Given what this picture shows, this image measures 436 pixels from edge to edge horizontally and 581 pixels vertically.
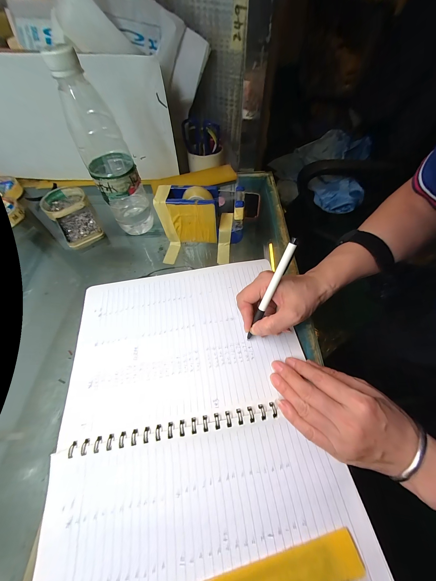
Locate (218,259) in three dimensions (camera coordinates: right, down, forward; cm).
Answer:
(0.1, -5.3, 35.4)

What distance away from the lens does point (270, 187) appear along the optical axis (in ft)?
1.50

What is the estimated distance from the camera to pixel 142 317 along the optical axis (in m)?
0.30

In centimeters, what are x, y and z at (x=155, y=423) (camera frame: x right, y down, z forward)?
(-6.8, 14.5, 22.9)

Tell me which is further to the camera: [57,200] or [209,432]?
[57,200]

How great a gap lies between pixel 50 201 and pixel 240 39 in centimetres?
47.0

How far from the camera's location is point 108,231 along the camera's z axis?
23.00 inches

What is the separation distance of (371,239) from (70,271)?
68.8 centimetres

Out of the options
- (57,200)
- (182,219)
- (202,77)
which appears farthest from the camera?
(57,200)

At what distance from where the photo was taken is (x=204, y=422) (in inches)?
8.93

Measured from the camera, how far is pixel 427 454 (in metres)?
0.19

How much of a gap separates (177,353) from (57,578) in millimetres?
202

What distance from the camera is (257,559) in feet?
0.57

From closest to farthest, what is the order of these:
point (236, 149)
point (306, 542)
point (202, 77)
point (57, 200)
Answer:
point (306, 542), point (202, 77), point (57, 200), point (236, 149)

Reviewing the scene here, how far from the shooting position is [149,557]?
180 mm

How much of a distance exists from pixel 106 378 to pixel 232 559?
0.674 ft

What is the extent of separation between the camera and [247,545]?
18.0 centimetres

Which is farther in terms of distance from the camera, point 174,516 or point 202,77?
point 202,77

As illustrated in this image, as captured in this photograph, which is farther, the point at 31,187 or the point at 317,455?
the point at 31,187

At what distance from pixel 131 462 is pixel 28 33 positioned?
0.66 metres

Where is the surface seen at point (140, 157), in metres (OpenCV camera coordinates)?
(-0.166, -0.283, 0.448)

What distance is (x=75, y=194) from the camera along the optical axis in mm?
455

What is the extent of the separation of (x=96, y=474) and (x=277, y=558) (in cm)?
17.5
